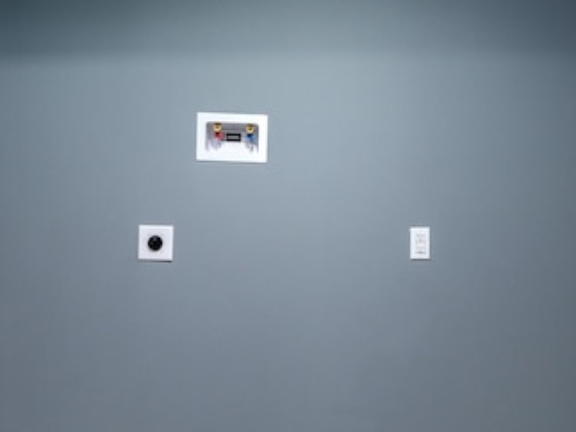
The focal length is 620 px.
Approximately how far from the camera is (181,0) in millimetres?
2522

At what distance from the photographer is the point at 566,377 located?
2.50 metres

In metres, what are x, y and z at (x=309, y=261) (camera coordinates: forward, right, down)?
(2.51, 0.09, 0.19)

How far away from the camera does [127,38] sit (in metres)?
2.52

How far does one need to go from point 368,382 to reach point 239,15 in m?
1.58

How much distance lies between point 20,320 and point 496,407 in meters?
1.97

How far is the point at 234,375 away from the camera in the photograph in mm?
2505

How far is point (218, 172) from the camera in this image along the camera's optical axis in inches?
98.8

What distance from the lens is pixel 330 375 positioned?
250 centimetres

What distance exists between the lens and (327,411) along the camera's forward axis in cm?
250

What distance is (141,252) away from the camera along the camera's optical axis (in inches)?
98.6

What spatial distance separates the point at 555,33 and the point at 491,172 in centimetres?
62

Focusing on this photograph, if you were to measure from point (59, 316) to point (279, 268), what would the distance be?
0.91m

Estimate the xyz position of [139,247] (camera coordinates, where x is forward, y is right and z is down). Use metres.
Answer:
(2.50, -0.60, 0.13)

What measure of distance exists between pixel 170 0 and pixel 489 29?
4.27 feet

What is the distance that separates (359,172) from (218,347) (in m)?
0.91

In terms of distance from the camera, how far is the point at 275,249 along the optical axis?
2.51 metres

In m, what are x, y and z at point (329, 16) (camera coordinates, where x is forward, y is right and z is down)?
(2.52, 0.17, -0.80)
